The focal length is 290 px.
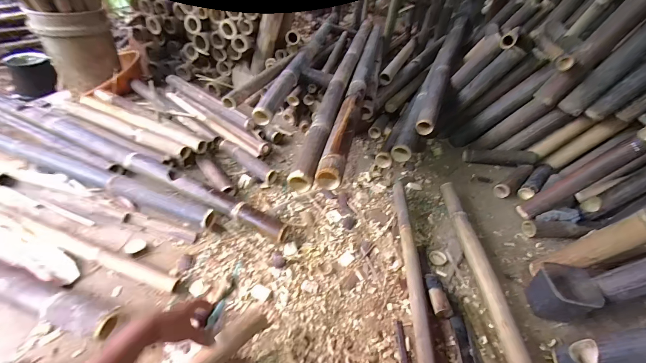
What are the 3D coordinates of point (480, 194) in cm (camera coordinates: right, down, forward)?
(62.8, 5.0, 114.8)

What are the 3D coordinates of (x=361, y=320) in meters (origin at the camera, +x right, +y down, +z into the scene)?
(0.097, 0.349, 0.725)

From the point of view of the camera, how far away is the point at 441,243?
930mm

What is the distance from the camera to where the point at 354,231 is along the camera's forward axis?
0.922 meters

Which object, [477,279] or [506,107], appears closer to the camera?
[477,279]

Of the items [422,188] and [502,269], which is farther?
[422,188]

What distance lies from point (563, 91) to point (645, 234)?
57.5cm

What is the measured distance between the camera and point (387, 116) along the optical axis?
132.7 cm

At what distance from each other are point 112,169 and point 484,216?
1.324 metres

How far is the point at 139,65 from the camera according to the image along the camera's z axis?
1.498 meters

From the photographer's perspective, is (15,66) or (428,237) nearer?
(428,237)

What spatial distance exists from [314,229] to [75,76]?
136.6cm

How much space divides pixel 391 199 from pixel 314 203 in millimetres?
279

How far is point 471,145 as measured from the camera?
1303 mm

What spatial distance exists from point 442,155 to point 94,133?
4.685ft

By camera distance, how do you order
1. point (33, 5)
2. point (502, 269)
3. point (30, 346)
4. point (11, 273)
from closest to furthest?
point (30, 346) → point (11, 273) → point (502, 269) → point (33, 5)

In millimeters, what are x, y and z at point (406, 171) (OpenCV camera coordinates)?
(349, -43, 1202)

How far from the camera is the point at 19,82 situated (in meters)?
1.582

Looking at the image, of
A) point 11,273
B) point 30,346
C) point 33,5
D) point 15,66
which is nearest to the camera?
point 30,346

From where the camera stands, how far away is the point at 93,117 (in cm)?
113.5

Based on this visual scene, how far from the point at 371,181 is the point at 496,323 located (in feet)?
1.924

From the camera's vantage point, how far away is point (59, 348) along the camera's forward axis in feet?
2.014

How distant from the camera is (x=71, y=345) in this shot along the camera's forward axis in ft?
2.055
